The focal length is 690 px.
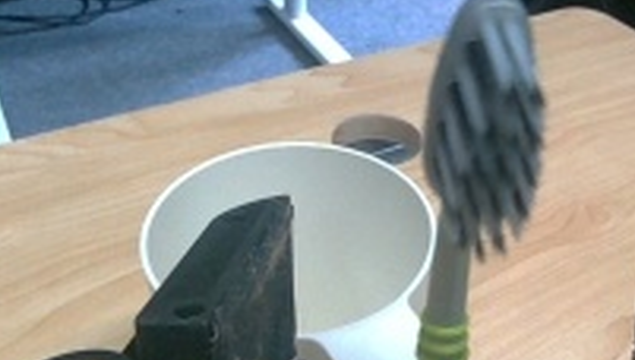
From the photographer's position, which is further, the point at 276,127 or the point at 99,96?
the point at 99,96

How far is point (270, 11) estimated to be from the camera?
1.892 meters

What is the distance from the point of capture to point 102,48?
173.4 centimetres

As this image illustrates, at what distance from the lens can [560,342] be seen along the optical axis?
0.883 ft

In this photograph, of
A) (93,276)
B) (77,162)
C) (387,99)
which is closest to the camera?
(93,276)

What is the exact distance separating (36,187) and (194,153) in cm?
7.6

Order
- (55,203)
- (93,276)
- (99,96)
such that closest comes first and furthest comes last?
(93,276) < (55,203) < (99,96)

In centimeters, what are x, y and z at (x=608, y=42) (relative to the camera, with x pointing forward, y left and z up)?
(48.5, -21.2, 10.1)

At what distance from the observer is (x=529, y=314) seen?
282 millimetres

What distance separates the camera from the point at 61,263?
0.308m

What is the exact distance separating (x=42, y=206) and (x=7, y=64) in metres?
1.461

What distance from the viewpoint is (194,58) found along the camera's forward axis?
5.601 ft

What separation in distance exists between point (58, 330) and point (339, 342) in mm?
169

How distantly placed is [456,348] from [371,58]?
0.351 meters

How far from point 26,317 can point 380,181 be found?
165 millimetres

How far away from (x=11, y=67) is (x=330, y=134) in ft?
4.774

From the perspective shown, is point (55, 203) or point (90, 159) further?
point (90, 159)

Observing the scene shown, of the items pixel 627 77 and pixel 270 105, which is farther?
pixel 627 77

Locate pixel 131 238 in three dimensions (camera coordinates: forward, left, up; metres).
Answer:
(0.321, 0.082, -0.027)

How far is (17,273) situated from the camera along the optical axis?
30.3 cm

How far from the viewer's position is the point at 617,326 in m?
0.275

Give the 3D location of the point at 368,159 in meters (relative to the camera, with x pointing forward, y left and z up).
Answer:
(0.201, -0.015, 0.006)

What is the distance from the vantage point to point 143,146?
0.376 m
